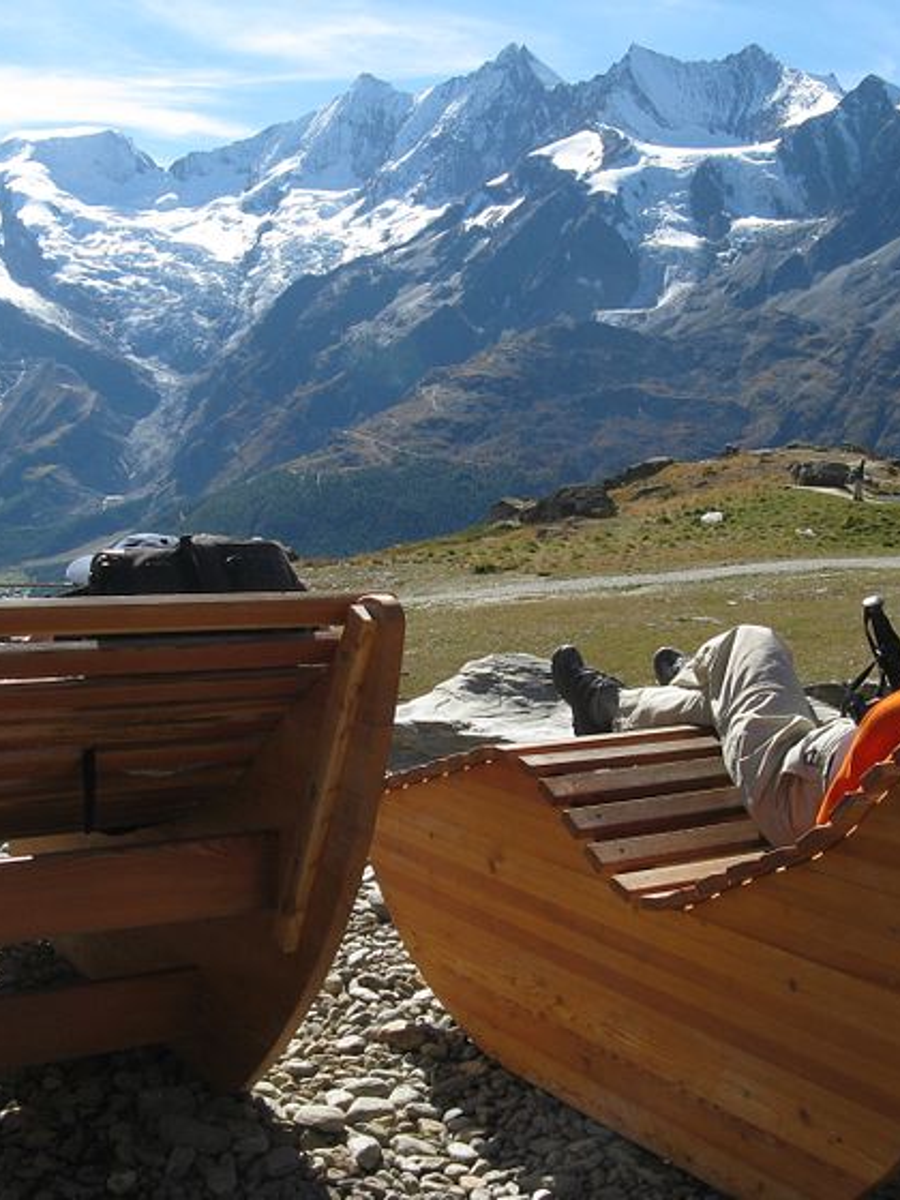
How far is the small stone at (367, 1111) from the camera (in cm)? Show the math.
Endpoints: (346, 1114), (396, 1108)
Physical size ≈ 22.1 cm
Size in the image = √((396 − 346)² + (1114 − 1108)²) = 50 px
Focal length ≈ 1610 px
Distance from the camera = focal length × physical size ÷ size in the image = 1610 × 22.1 ÷ 50 = 711.6 cm
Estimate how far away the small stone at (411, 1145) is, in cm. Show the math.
Endpoints: (391, 1145), (436, 1146)
Physical size ≈ 19.0 cm
Size in the image = √((436 − 391)² + (1146 − 1145)²) = 45 px
Distance from the camera = focal length × physical size ÷ size in the image = 1610 × 19.0 ÷ 45 = 679.8 cm
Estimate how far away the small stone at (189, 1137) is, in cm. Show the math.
Endpoints: (158, 1123), (230, 1143)
Physical size ≈ 30.0 cm
Size in the image = √((230 − 158)² + (1143 − 1123)²) = 75 px
Distance from the camera = focal length × physical size ÷ size in the image = 1610 × 30.0 ÷ 75 = 644.0 cm
